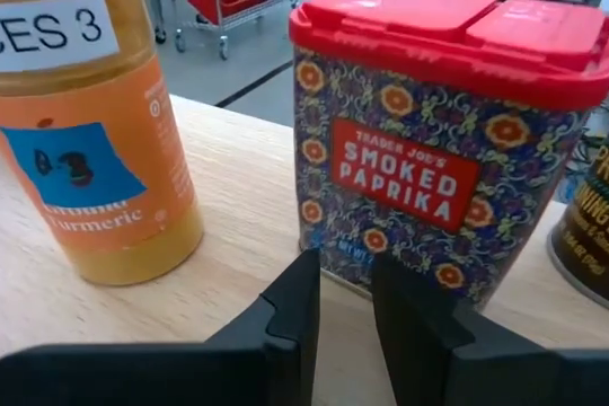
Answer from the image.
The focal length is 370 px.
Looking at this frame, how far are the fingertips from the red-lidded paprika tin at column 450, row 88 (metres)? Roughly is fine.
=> 0.06 m.
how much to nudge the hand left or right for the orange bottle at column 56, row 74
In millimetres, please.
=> Left: 65 mm.
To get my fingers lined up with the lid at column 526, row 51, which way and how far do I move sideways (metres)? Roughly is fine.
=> Right: 0.02 m.
